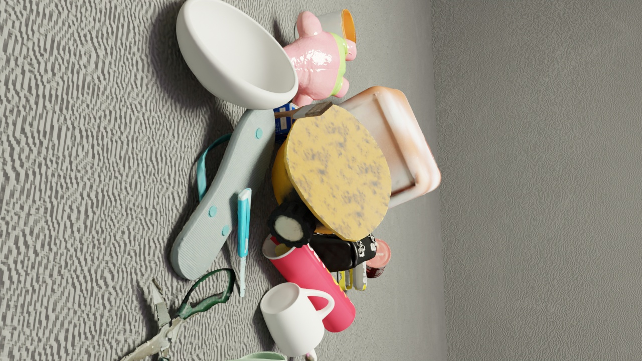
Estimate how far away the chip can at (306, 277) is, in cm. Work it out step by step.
Edges: (269, 234), (347, 327)
Physical size across the view ~ 20.9 cm
Size in pixels = sqrt((347 - 269)**2 + (327 - 234)**2) = 121 px
Focal length ~ 460 px
Distance = focal length * physical size / size in pixels = 460 * 20.9 / 121 = 79.5 cm
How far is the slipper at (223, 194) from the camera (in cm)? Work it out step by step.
Edges: (272, 110), (183, 277)
Physical size across the view ~ 25.7 cm
Size in pixels = sqrt((272 - 183)**2 + (277 - 110)**2) = 189 px
Distance = focal length * physical size / size in pixels = 460 * 25.7 / 189 = 62.6 cm
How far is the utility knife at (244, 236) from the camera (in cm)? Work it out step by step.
Edges: (247, 188), (240, 296)
Physical size across the view ~ 15.1 cm
Size in pixels = sqrt((247 - 240)**2 + (296 - 188)**2) = 108 px
Distance = focal length * physical size / size in pixels = 460 * 15.1 / 108 = 64.3 cm
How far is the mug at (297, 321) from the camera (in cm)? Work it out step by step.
Edges: (310, 289), (287, 356)
Physical size across the view ~ 11.3 cm
Size in pixels = sqrt((310 - 287)**2 + (356 - 289)**2) = 71 px
Distance = focal length * physical size / size in pixels = 460 * 11.3 / 71 = 73.2 cm
